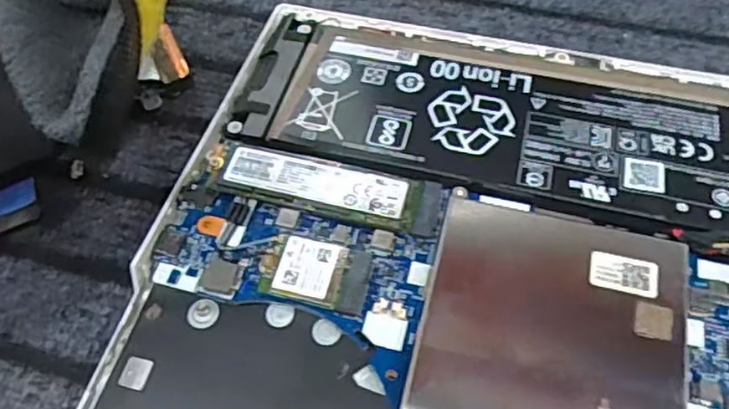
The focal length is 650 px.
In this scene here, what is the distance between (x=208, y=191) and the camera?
0.773ft

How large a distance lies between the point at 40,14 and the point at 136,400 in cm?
11.7

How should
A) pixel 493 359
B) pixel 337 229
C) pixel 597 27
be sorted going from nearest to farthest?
1. pixel 493 359
2. pixel 337 229
3. pixel 597 27

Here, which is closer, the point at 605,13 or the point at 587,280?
the point at 587,280

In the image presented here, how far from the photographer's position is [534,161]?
0.231 meters

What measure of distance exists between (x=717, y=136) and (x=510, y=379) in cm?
12.3

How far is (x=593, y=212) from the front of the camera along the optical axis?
8.74 inches

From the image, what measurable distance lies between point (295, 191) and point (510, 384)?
0.316 ft

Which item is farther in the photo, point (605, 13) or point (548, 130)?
point (605, 13)

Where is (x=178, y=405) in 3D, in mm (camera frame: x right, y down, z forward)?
(-57, 61, 203)

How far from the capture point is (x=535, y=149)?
9.22 inches

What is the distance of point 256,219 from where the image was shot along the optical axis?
0.752 ft

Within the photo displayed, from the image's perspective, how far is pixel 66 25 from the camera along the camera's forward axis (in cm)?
16.1

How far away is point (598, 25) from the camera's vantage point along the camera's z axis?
0.970 ft

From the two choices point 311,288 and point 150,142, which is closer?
point 311,288

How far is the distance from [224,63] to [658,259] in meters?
0.198

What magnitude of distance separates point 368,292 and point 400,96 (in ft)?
0.265

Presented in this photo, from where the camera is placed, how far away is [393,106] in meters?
0.248

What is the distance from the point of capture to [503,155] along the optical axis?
23.4 cm

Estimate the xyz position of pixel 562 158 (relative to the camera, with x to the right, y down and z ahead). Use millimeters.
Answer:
(71, -17, 232)

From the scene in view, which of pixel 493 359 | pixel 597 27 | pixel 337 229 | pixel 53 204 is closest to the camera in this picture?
pixel 493 359

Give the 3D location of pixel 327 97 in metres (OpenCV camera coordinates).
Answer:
(-0.014, -0.042, 0.252)

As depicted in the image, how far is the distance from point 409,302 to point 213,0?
0.190m
